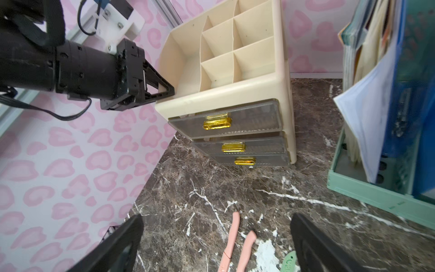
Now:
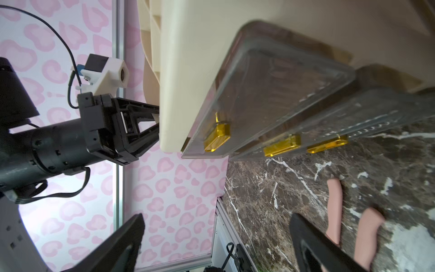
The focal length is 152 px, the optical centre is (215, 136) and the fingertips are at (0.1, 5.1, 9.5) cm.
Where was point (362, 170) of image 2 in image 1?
[251, 208]
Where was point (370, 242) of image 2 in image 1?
[247, 253]
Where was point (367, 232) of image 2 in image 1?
[247, 247]
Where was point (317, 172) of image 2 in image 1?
[227, 207]
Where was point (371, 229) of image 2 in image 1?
[250, 245]
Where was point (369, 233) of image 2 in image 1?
[248, 247]
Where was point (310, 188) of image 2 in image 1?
[219, 218]
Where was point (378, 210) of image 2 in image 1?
[254, 232]
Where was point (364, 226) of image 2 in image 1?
[247, 243]
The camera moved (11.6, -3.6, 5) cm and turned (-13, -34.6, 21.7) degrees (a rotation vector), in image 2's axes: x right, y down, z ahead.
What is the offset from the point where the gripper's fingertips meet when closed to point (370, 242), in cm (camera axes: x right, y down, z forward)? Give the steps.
In image 1: (247, 253)
Lens distortion: small, but non-square pixels can throw off triangulation
Estimated depth ≈ 18.9 cm
Right of the camera ≈ 19.2 cm
Down from the camera ≈ 12.3 cm
From the fingertips = (right, down, depth) − fingertips = (19.2, 12.3, 18.9) − (0.1, 5.1, 9.5) = (19.1, 7.2, 9.4) cm
If I closed now, would that point be between the fingertips? no
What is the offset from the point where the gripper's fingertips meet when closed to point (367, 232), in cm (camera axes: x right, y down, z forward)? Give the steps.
In image 1: (247, 247)
Lens distortion: small, but non-square pixels can throw off triangulation
Estimated depth ≈ 19.0 cm
Right of the camera ≈ 19.0 cm
Down from the camera ≈ 11.2 cm
From the fingertips = (right, down, depth) − fingertips = (19.0, 11.2, 19.0) − (0.1, 5.1, 9.5) = (18.9, 6.1, 9.5) cm
If I closed now, would that point be between the fingertips? no
